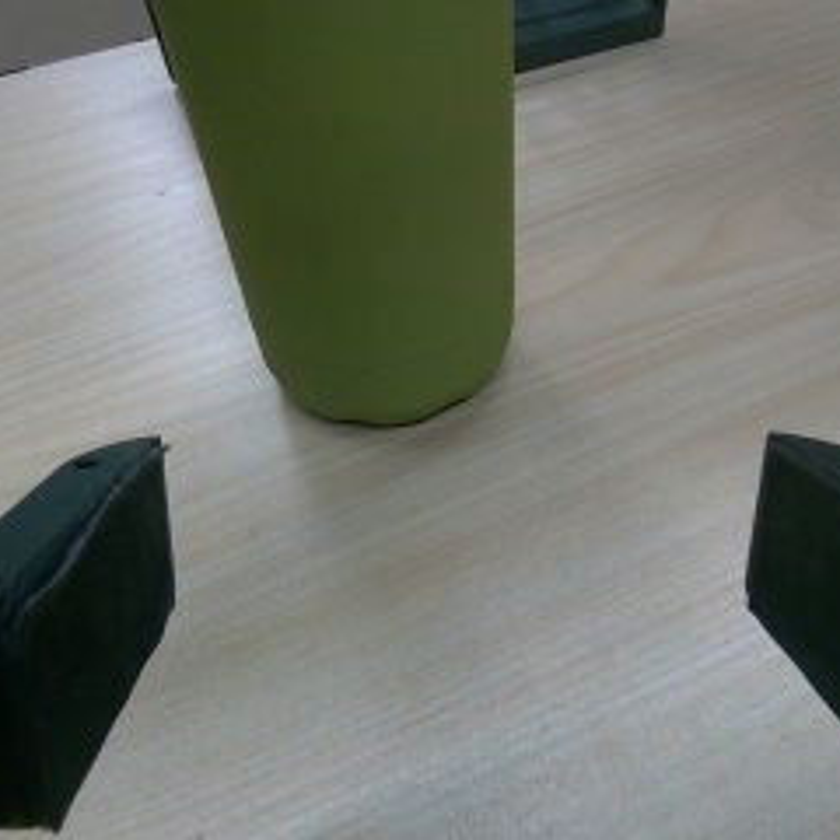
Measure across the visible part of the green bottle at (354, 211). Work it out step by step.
Real size ≈ 6.6 cm
Opposite edges: (218, 211), (512, 211)
Size in the image = 512 - 218 = 294 px
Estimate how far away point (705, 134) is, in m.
0.297
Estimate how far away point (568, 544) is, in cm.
16.8
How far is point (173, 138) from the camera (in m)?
0.347
